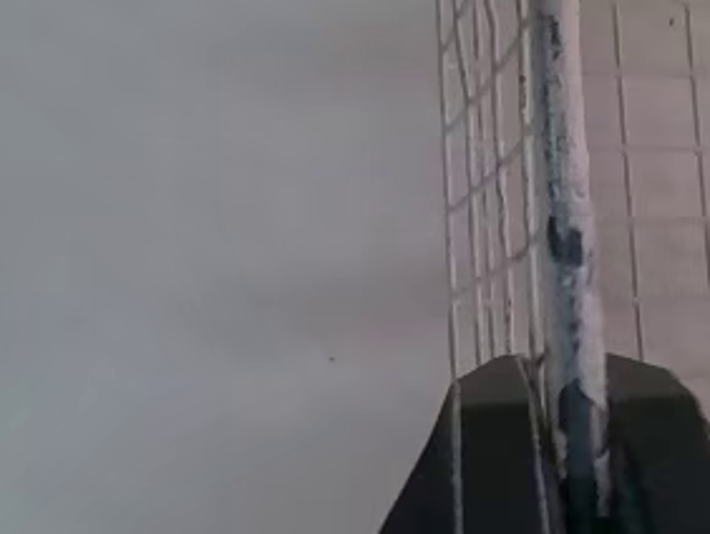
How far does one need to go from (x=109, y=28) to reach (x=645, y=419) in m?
0.142

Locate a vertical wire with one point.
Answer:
(550, 109)

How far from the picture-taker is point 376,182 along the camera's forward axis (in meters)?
0.182

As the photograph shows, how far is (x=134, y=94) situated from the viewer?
18.2cm

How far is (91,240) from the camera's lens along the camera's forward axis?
177 millimetres

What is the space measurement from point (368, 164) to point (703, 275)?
2.65 inches

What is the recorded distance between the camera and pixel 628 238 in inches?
7.20

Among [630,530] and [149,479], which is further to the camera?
[149,479]

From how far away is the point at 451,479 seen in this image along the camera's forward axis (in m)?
0.070

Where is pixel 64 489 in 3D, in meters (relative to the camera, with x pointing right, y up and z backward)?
(-0.049, -0.038, -0.169)

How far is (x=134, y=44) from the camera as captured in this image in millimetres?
184

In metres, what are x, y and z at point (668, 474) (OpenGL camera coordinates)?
(0.022, -0.014, -0.065)

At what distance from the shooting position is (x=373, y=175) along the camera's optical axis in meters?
0.182

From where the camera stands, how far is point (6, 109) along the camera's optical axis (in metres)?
0.180

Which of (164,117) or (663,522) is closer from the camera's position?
(663,522)

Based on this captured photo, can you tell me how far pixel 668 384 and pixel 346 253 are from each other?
10.8cm

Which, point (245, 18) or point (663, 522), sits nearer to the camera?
point (663, 522)
